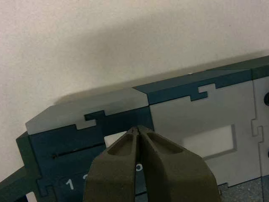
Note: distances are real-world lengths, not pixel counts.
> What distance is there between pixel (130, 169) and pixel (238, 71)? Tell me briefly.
About 14 cm, straight-line.
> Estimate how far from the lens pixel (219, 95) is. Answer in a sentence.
It's roughly 16 cm from the lens.
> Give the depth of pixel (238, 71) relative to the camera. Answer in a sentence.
It's about 16 cm away.
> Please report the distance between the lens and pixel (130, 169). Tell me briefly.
Depth: 8 cm.
